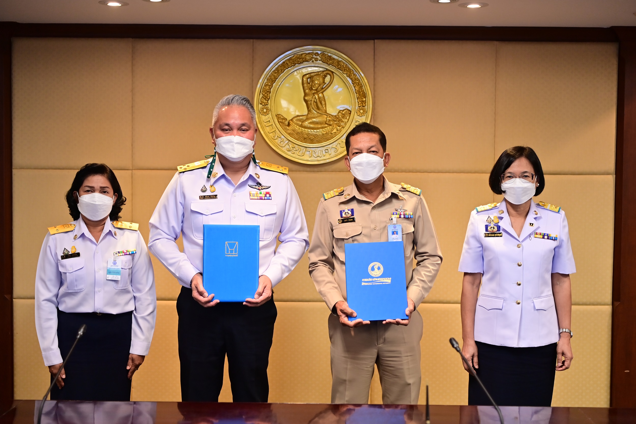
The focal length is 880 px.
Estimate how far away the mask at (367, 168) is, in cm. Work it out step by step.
Endpoints: (350, 168), (384, 168)
Physical size ~ 13.7 cm
Size in pixels = 384 - 350 = 34 px
Distance from the camera = focal length * physical size / size in pixels = 880 * 13.7 / 34 = 354.6 cm
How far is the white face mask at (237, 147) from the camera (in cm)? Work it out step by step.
Endpoints: (215, 148), (253, 148)
Physical size ~ 15.0 cm
Size in pixels = 253 - 215 = 38 px
Distance from the camera = focal length * physical size / size in pixels = 880 * 15.0 / 38 = 347.4 cm
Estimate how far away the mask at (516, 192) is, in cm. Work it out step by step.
Endpoints: (501, 188), (535, 188)
Physical size ~ 13.5 cm
Size in pixels = 535 - 501 = 34 px
Distance from the camera = focal length * physical size / size in pixels = 880 * 13.5 / 34 = 349.4 cm
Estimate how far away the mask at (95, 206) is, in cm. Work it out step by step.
Endpoints: (77, 204), (112, 204)
Physical size ~ 14.1 cm
Size in pixels = 112 - 77 = 35 px
Distance from the camera = focal length * physical size / size in pixels = 880 * 14.1 / 35 = 354.5 cm
